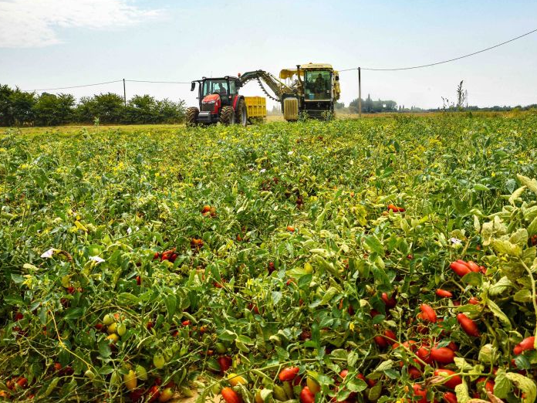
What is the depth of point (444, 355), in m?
1.840
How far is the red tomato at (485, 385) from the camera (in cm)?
167.1
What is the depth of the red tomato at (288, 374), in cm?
206.1
